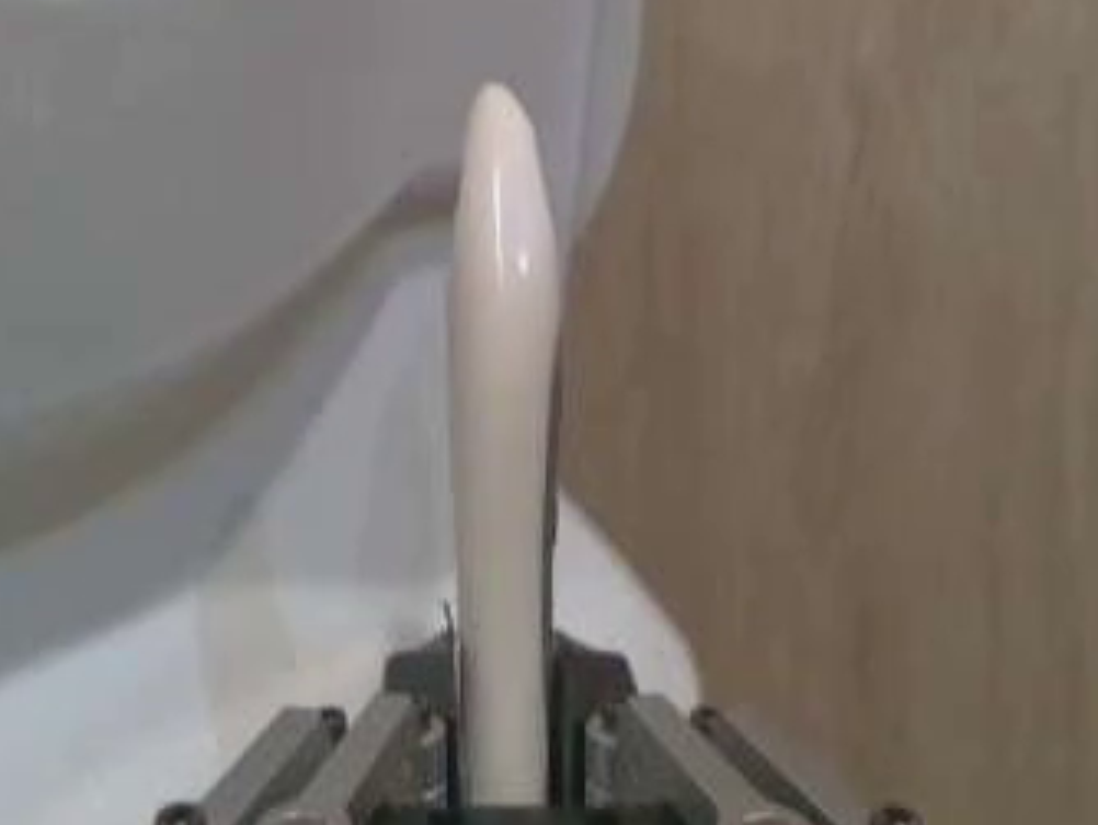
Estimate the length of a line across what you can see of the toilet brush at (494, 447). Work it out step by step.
Real span ≈ 1.8 cm
Edge pixels: (452, 447), (553, 447)
Span in the image = 553 − 452 = 101 px
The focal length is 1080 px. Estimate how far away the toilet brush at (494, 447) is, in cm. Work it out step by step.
Distance = focal length × real span ÷ span in the image = 1080 × 1.8 ÷ 101 = 19.2 cm
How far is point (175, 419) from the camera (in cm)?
24.7
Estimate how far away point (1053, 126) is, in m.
0.510
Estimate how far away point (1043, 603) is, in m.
0.522
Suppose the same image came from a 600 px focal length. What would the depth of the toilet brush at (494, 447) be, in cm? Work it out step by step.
Distance = focal length × real span ÷ span in the image = 600 × 1.8 ÷ 101 = 10.7 cm
